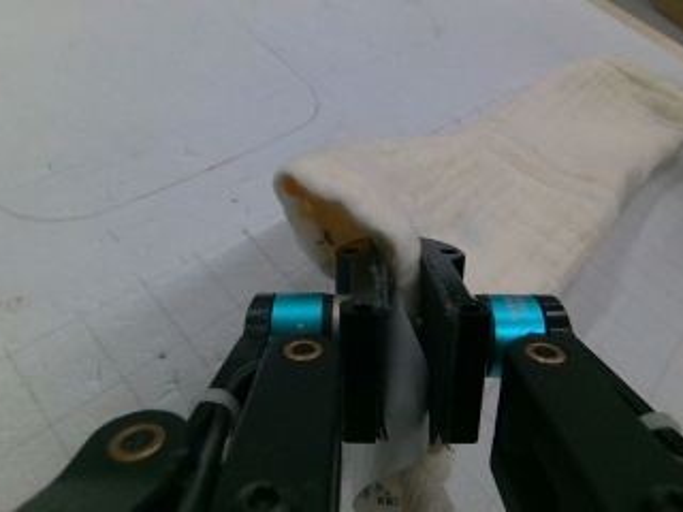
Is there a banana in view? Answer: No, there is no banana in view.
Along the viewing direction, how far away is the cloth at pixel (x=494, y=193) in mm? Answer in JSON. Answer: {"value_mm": 194}
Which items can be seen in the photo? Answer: A black gripper with bright blue parts and a cream-coloured fabric item are visible on a marked white surface.
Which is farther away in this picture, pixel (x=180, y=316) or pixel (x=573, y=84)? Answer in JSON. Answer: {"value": "pixel (x=573, y=84)"}
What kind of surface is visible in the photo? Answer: A white surface with grid lines
